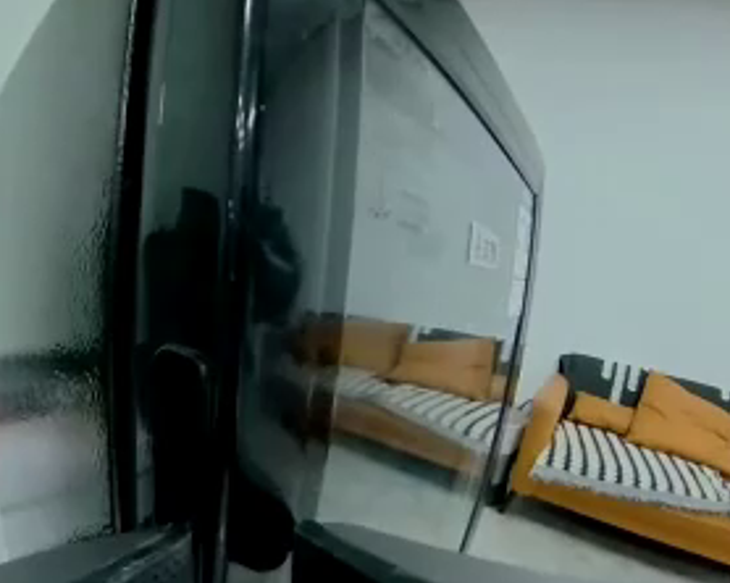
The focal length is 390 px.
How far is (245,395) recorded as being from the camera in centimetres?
8.3

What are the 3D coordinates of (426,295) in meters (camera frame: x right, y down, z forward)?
(0.023, 0.001, 0.151)

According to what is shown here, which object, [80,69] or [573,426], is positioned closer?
[80,69]

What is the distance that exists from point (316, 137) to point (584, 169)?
235.0cm

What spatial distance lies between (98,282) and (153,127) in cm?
4.4

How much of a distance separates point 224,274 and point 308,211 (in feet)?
0.089

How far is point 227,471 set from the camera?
0.082m

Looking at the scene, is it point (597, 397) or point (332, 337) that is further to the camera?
point (597, 397)

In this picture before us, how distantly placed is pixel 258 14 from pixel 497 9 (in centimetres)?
279.3

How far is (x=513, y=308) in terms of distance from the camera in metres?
0.319

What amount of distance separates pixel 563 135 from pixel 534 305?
0.907 metres

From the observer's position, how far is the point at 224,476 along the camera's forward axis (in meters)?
0.081

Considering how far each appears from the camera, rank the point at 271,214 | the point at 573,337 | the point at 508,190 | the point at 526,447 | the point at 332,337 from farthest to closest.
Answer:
1. the point at 573,337
2. the point at 526,447
3. the point at 508,190
4. the point at 332,337
5. the point at 271,214

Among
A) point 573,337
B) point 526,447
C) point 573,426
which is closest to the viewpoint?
point 526,447

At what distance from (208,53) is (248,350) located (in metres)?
0.068

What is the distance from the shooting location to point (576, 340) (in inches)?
80.89

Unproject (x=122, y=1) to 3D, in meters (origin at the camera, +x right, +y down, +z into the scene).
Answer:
(-0.063, -0.088, 0.087)

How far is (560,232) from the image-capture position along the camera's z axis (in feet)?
6.913

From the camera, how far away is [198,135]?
0.080 metres

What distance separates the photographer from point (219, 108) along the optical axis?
0.077 metres

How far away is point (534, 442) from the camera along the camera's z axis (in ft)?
4.801

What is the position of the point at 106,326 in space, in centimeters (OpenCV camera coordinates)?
(-6.7, 0.9, 8.8)

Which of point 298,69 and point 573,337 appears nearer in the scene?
point 298,69
